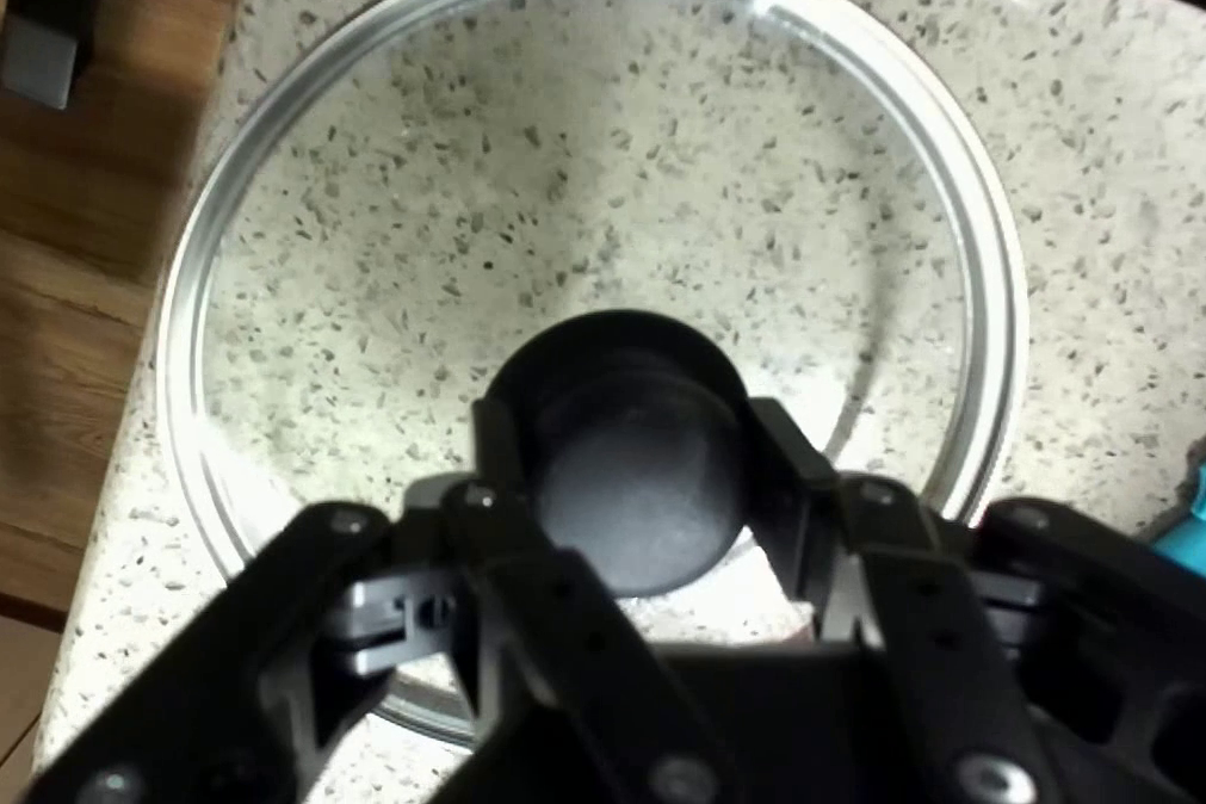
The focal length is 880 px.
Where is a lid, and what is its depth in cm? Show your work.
Pixel: (603, 128)
Endpoints: (171, 275), (1008, 214)
Size in pixels = sqrt((1008 - 171)^2 + (275 - 214)^2) = 839 px
True size ≈ 20.7 cm
Distance = focal length * true size / size in pixels = 880 * 20.7 / 839 = 21.7 cm
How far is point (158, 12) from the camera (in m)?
1.013
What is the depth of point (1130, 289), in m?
0.232
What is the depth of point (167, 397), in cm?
22.5
